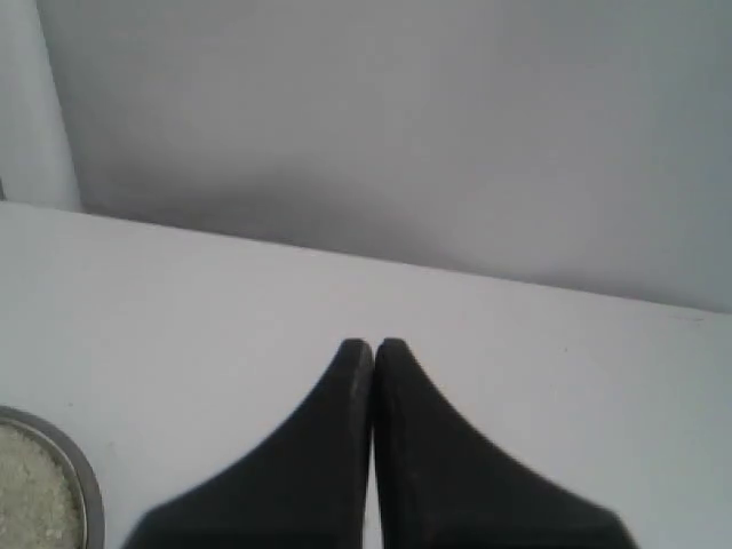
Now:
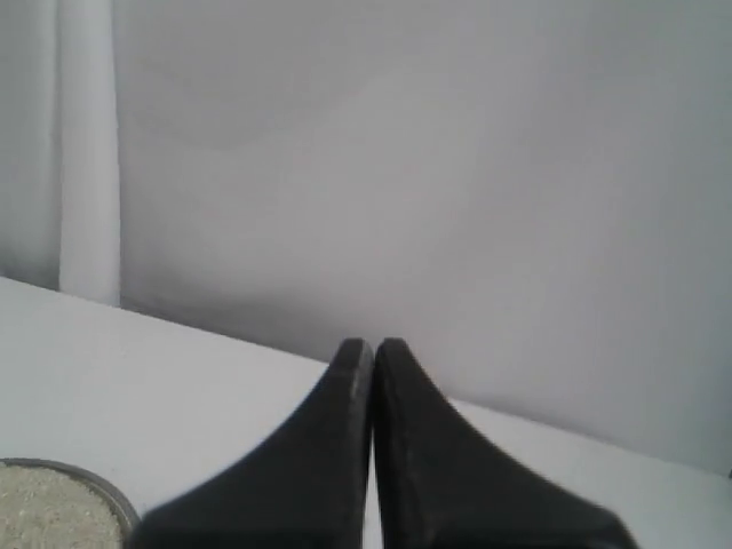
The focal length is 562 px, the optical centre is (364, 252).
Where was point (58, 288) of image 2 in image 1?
[3, 195]
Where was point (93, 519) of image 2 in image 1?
[28, 475]
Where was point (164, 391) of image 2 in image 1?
[134, 300]
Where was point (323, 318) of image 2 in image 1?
[329, 197]
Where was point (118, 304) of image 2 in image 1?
[80, 205]
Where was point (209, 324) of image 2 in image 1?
[193, 219]
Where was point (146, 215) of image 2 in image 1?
[90, 86]
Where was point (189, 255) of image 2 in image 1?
[152, 133]
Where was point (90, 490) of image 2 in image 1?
[24, 435]
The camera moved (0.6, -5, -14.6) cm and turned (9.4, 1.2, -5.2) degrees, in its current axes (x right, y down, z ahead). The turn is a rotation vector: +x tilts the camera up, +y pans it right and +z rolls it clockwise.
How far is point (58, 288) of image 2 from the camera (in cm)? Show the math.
In image 1: (3, 195)
Lens distortion: small
With the camera's turn undone = (3, 195) rotated by (-9.4, -1.2, 5.2) degrees = (-8, 254)
Disparity in x = -8 - 58 = -66 px
Pixels from centre = -8 - 364 = -372 px
Depth = (focal length × move right - pixels from centre × move ahead) / disparity = (562 × 0.6 - (-372) × (-14.6)) / (-66) = (337.2 - 5431.2) / (-66) = -5094 / (-66) = 77.2 cm
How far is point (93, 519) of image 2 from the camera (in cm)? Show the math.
In image 1: (28, 475)
Lens distortion: small
With the camera's turn undone = (28, 475) rotated by (-9.4, -1.2, 5.2) degrees = (-41, 558)
Disparity in x = -41 - 93 = -134 px
Pixels from centre = -41 - 364 = -405 px
Depth = (focal length × move right - pixels from centre × move ahead) / disparity = (562 × 0.6 - (-405) × (-14.6)) / (-134) = (337.2 - 5913) / (-134) = -5575.8 / (-134) = 41.6 cm
